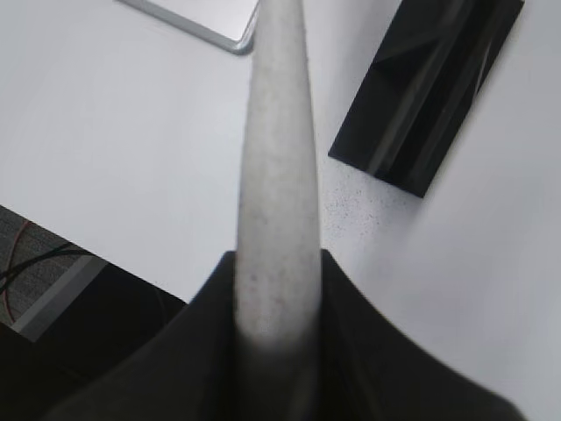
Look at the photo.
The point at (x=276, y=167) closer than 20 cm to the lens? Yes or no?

Yes

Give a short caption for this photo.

Wrist camera view over a tabletop

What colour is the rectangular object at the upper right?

The rectangular object at the upper right is black.

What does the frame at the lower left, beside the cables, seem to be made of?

Metal

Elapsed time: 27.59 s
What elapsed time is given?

27.59 s

